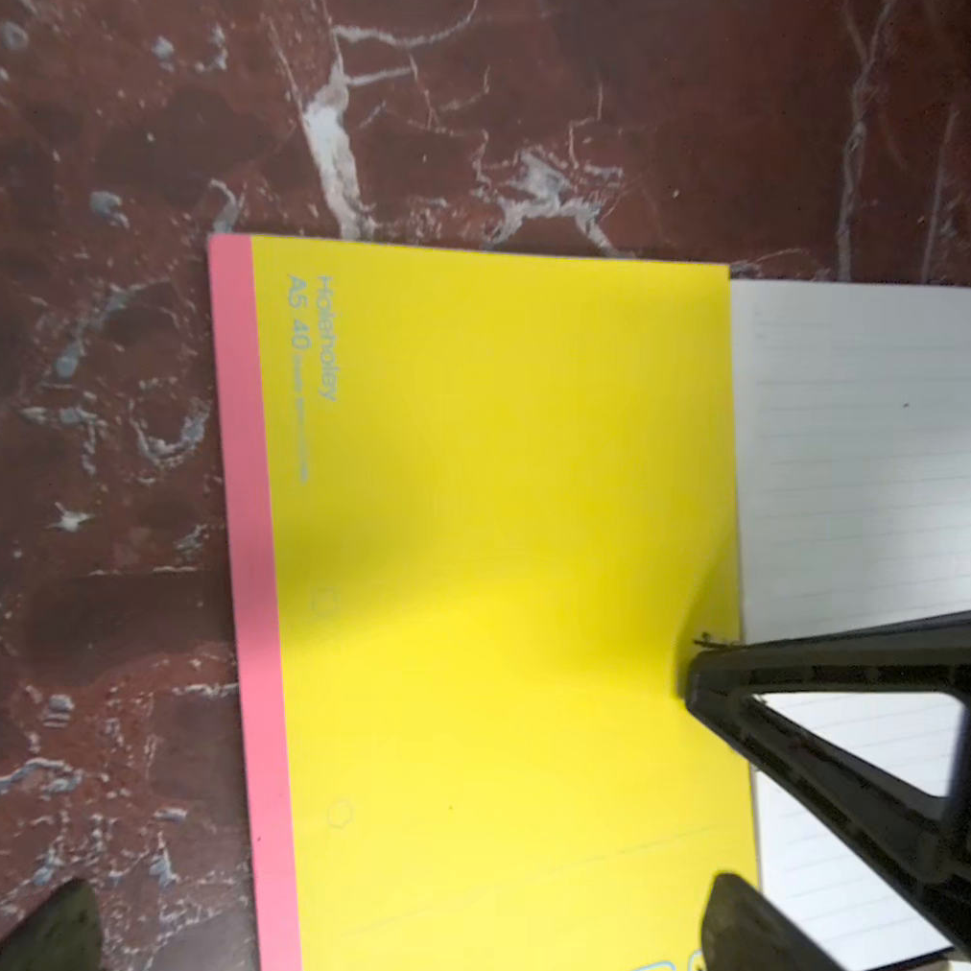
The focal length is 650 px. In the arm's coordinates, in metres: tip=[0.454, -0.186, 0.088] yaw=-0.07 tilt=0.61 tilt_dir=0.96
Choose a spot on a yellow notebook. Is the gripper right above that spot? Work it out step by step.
Yellow notebook: pixel (482, 410)
Where the gripper would land: (307, 771)
Gap right in the image ≈ 0.047 m
Gap up in the image ≈ 0.087 m
Image right, in the arm's axes = (cos(yaw), sin(yaw)) = (cos(-0.07), sin(-0.07)) = (0.998, -0.070)
Image up, in the arm's axes = (-sin(yaw), cos(yaw)) = (0.070, 0.998)
Move = gap right × image right + gap up × image up = 0.047 × (0.998, -0.070) + 0.087 × (0.070, 0.998) = (0.053, 0.084) m
Goal = tip + move = (0.454, -0.186) + (0.053, 0.084) = (0.507, -0.102) m
Distance to move = √(0.053² + 0.084²) = 0.099 m
Lined up (within 0.02 m)? 0.099 ≥ 0.02, so no
